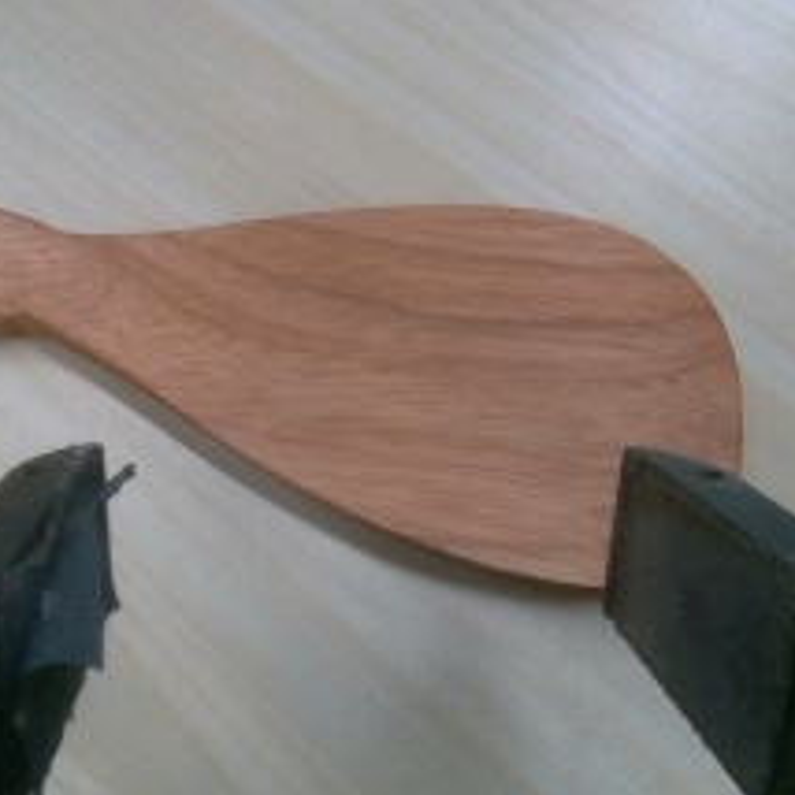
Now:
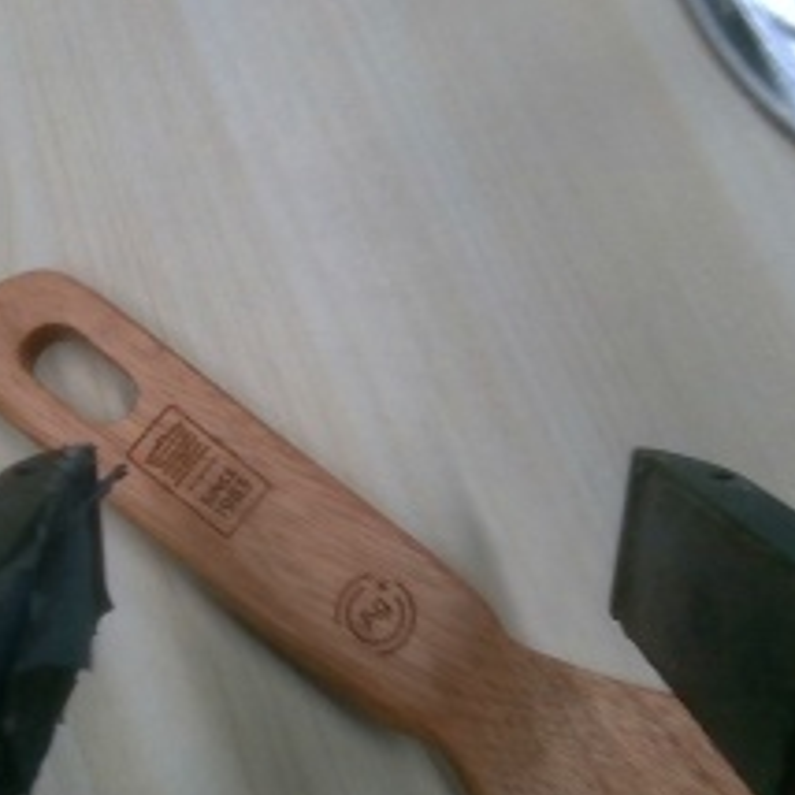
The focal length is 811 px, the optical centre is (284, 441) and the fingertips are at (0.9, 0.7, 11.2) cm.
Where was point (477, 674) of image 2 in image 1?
[38, 259]
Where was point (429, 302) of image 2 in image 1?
out of view
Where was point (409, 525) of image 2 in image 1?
out of view
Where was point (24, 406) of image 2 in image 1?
out of view
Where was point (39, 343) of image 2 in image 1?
out of view
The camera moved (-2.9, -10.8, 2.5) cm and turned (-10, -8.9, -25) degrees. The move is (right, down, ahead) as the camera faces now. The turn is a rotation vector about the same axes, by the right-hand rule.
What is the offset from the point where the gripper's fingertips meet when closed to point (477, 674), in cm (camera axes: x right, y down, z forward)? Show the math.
Same point in image 1: (38, 259)
Lens distortion: small
Without the rotation = (38, 259) rotated by (10, 8.9, 25) degrees = (289, 49)
Shift in y = 49 − 674 = -625 px
Pixels from centre = 49 − 441 = -392 px
Depth = (focal length × move down − pixels from centre × move ahead) ÷ shift = (811 × (-10.8) − (-392) × 2.5) ÷ (-625) = (-8758.8 − (-980)) ÷ (-625) = -7778.8 ÷ (-625) = 12.4 cm
Right of the camera = (x − centre x) × depth ÷ focal length = (477 − 284) × 12.4 ÷ 811 = 3.0 cm
Down from the camera = (y − centre y) × depth ÷ focal length = (674 − 441) × 12.4 ÷ 811 = 3.6 cm
From the fingertips = (right, down, depth) − fingertips = (3.0, 3.6, 12.4) − (0.9, 0.7, 11.2) = (2.1, 2.9, 1.2) cm
Between the fingers? no
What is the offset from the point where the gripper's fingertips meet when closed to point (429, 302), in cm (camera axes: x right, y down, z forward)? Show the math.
Same point in image 1: out of view, so can't triangulate
Depth ≈ 14.5 cm
Right of the camera = (x − centre x) × depth ÷ focal length = (429 − 284) × 14.5 ÷ 811 = 2.6 cm
Down from the camera = (y − centre y) × depth ÷ focal length = (302 − 441) × 14.5 ÷ 811 = -2.5 cm
From the fingertips = (right, down, depth) − fingertips = (2.6, -2.5, 14.5) − (0.9, 0.7, 11.2) = (1.7, -3.2, 3.3) cm
Between the fingers? no
